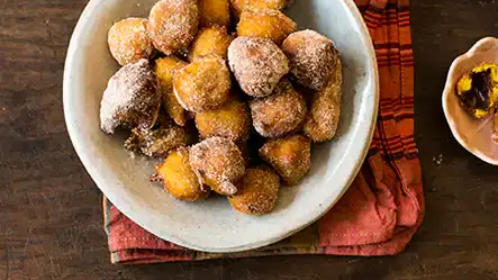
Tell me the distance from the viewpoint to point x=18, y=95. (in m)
Approx. 0.811 m

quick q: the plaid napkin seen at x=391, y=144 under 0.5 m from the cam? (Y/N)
N

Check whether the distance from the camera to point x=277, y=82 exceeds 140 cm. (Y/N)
N

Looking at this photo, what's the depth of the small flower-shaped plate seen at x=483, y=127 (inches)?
Approx. 32.3 in

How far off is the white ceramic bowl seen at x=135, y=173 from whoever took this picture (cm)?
Approx. 74.8 cm

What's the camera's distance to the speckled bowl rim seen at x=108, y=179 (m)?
Approx. 0.737 m

